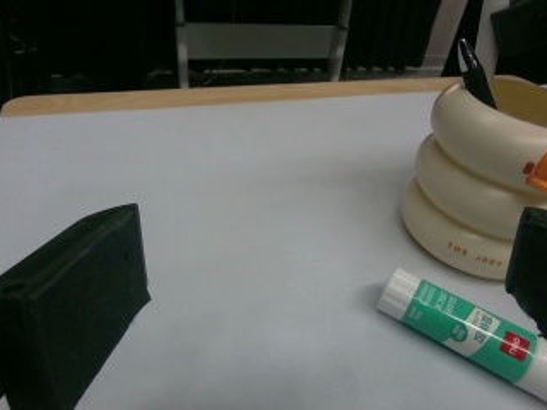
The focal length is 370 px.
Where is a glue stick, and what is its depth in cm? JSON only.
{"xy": [491, 340], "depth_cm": 17.2}
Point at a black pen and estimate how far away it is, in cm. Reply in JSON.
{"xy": [472, 70], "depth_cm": 20.3}
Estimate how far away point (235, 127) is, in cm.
35.5
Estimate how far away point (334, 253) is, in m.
0.236
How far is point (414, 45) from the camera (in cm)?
259.5
